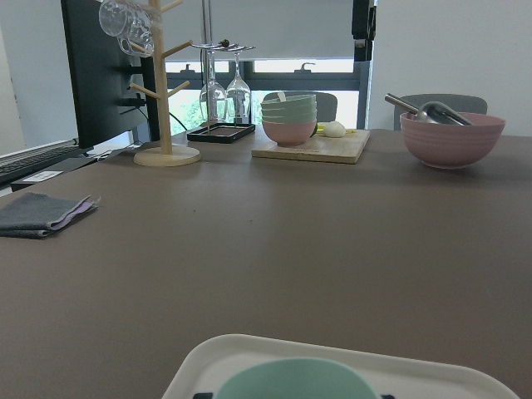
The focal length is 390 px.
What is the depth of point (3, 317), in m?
0.34
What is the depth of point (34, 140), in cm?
203.4
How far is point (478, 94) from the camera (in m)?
1.89
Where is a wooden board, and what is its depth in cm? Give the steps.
Pixel: (344, 150)
Opposite edges: (258, 146), (363, 146)
Apparent size = 363 - 258 = 105 px
Actual size ≈ 24.3 cm
Depth = focal length × actual size / apparent size = 390 × 24.3 / 105 = 90.3 cm
